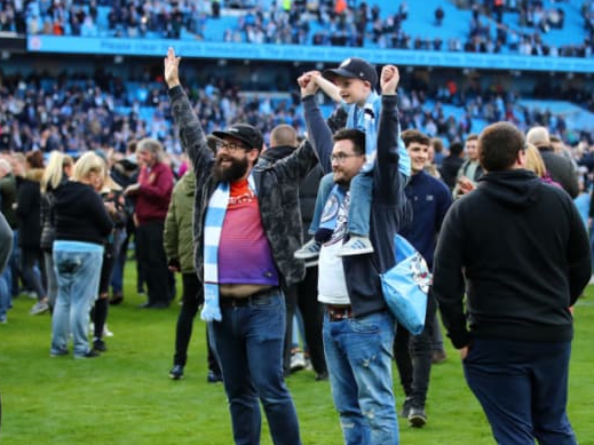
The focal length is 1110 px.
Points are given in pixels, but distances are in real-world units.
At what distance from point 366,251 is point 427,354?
2.34m

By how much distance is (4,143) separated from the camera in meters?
31.8

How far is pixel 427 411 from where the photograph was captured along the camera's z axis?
820cm

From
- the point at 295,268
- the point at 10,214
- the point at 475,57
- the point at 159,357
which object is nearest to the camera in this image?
the point at 295,268

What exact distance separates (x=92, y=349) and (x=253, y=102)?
1184 inches

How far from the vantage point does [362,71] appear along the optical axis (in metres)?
5.51

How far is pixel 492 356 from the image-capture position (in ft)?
16.0

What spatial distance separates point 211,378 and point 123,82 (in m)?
31.9

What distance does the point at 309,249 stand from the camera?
5793mm

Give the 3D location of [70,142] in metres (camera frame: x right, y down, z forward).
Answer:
(-6.67, -2.36, 32.83)

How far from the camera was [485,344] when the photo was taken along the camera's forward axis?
4.90 m

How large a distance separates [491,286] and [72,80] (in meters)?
36.6

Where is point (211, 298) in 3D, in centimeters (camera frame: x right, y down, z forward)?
(-45, 39, 579)

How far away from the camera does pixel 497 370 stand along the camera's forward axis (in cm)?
486

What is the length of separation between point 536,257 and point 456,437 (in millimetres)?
2765

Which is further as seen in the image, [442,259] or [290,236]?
[290,236]

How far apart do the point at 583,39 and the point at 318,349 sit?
4469 centimetres

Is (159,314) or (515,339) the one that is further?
(159,314)

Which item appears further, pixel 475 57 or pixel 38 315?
pixel 475 57

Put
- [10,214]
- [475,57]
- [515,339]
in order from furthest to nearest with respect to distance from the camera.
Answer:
[475,57] > [10,214] > [515,339]

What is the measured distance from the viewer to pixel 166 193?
13.4 meters

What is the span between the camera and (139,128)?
35.3 metres

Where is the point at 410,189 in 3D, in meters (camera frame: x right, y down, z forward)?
(0.84, -0.25, 8.25)
